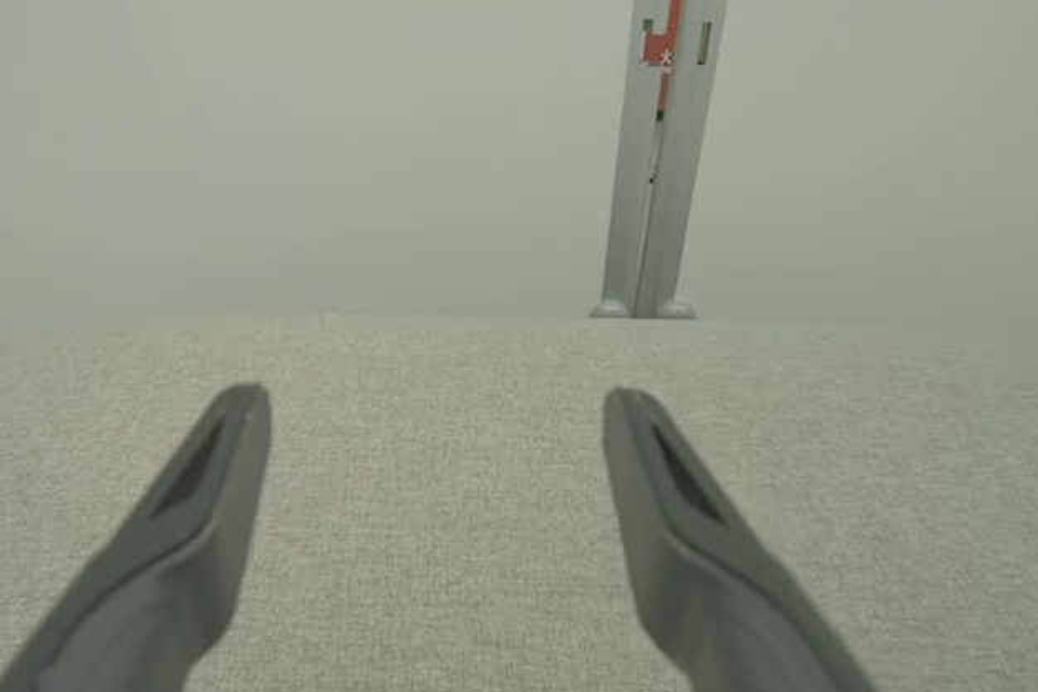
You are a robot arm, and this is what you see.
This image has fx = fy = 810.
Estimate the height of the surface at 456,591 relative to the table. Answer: It's 0.000 meters up.
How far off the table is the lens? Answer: The camera is at 0.210 meters.
